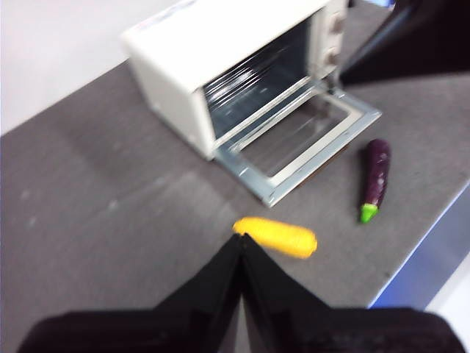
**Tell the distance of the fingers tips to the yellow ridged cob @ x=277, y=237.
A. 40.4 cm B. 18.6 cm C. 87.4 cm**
A. 40.4 cm

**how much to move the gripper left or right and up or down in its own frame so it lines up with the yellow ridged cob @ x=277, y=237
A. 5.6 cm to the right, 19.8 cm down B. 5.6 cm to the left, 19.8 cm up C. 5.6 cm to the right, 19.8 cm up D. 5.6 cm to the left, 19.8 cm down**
A. 5.6 cm to the right, 19.8 cm down

